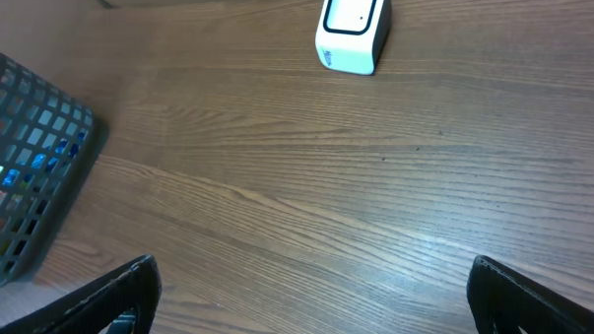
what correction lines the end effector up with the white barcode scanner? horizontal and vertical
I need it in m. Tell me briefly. Adjust 0.058m right and 0.061m up.
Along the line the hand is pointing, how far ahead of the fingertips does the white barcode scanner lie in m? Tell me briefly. About 0.408m along the axis.
